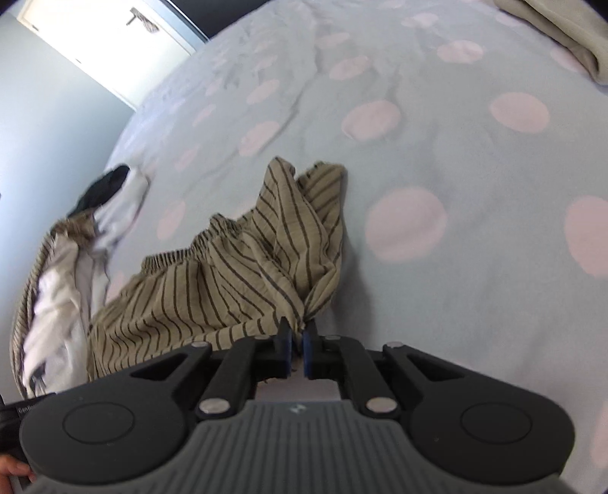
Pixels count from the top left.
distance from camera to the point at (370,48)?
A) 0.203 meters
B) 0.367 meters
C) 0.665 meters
B

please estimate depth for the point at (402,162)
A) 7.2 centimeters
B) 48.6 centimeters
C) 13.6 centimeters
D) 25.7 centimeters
D

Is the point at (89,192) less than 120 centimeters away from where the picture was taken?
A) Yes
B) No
A

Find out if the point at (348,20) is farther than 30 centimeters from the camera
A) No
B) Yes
B

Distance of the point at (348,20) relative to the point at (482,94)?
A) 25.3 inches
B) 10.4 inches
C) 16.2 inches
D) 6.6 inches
C

